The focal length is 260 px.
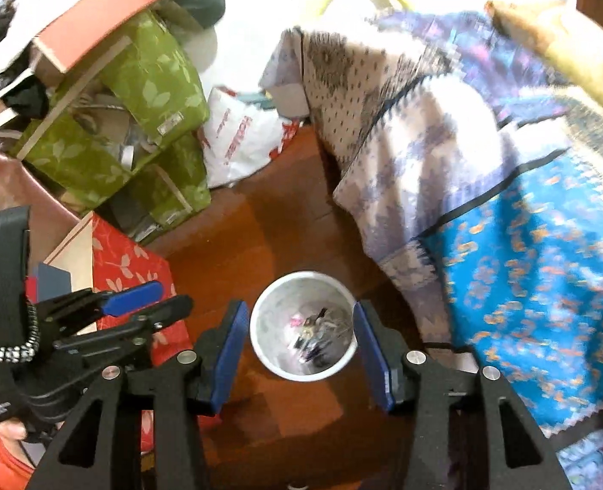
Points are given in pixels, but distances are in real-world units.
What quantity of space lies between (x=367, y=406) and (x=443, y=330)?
0.38 m

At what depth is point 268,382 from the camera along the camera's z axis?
56.6 cm

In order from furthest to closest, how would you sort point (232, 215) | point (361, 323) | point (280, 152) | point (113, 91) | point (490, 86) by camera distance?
point (280, 152) > point (232, 215) > point (113, 91) > point (490, 86) > point (361, 323)

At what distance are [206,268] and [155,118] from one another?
1.453ft

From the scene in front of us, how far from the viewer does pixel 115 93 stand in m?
0.34

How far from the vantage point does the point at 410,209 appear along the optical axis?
0.23 metres

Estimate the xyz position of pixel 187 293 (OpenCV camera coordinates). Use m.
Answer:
(-0.331, 0.143, 0.710)

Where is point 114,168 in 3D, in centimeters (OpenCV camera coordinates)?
(-42.1, -17.3, 46.5)

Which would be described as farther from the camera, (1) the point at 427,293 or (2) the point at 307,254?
(2) the point at 307,254

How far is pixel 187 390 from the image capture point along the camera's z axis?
0.212ft

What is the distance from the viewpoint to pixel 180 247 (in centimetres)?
78.1

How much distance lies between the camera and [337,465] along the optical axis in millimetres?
446

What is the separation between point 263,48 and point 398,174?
0.88 metres

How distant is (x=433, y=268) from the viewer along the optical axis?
23.2 centimetres

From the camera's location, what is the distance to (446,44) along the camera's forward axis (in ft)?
0.60

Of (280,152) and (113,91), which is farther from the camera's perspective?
(280,152)

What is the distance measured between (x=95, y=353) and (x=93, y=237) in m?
0.49

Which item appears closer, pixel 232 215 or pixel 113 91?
pixel 113 91

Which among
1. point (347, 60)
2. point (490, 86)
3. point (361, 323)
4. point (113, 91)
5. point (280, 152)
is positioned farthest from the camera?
point (280, 152)

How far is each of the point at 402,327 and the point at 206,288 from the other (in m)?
0.53

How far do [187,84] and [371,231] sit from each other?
46.0 cm

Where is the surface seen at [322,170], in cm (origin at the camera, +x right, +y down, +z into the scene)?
(6.4, -23.0, 78.7)

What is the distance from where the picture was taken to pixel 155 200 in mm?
693
